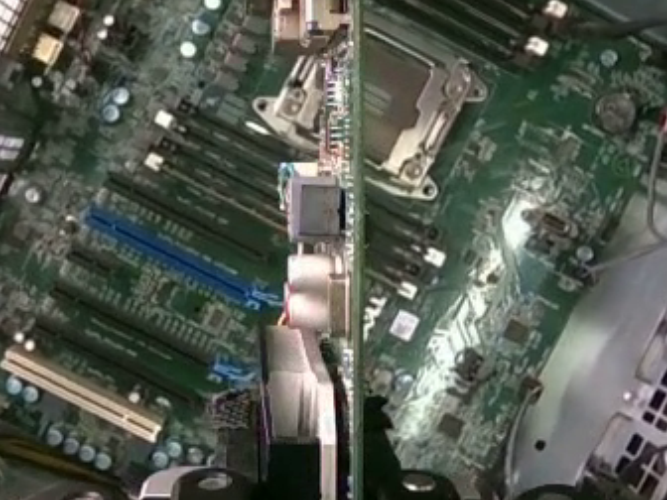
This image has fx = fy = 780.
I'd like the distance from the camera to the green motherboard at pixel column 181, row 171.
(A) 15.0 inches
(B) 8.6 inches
(A)
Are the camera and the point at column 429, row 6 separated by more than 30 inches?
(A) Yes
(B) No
(B)
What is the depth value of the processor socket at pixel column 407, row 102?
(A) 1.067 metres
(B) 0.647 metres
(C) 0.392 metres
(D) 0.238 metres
(C)
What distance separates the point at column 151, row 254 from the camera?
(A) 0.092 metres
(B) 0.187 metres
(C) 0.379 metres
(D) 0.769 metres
(C)
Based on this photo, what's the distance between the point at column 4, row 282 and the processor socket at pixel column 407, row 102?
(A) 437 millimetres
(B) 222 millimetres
(B)
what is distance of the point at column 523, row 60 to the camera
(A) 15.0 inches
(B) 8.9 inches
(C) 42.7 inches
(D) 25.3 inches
(A)
